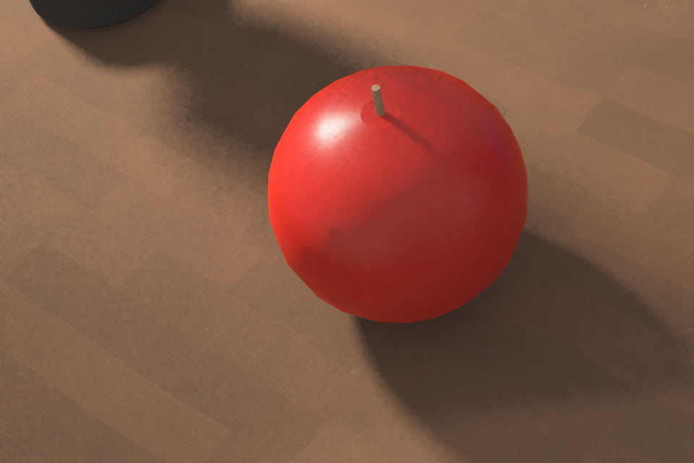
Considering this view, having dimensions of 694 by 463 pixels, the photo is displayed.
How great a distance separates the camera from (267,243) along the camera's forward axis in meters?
0.39

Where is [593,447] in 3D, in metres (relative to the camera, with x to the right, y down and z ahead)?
(0.072, 0.063, 0.328)

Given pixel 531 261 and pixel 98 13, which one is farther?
pixel 98 13

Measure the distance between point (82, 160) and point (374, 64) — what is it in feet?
0.39

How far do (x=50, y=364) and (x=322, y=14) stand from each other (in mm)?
180

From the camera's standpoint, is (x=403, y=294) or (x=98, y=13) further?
(x=98, y=13)

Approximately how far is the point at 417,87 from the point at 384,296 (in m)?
0.06

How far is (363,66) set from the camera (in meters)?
0.44

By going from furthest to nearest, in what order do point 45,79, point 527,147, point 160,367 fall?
point 45,79
point 527,147
point 160,367

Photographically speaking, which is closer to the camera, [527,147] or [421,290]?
[421,290]

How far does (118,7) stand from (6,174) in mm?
86

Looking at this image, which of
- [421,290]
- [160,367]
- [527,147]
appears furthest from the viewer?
[527,147]

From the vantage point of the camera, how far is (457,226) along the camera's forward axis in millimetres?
314

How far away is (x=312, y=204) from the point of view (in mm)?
319

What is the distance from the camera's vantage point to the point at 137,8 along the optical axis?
1.548ft

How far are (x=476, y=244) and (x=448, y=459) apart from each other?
0.07 metres

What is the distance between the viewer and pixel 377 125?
31.8 cm

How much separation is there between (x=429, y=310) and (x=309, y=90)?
0.13 metres

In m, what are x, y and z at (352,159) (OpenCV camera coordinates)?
(0.002, -0.020, 0.314)

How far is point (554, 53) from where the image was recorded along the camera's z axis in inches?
16.77

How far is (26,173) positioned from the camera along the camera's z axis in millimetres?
433

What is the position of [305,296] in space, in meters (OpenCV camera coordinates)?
(-0.014, 0.022, 0.377)

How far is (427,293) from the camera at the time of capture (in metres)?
0.32
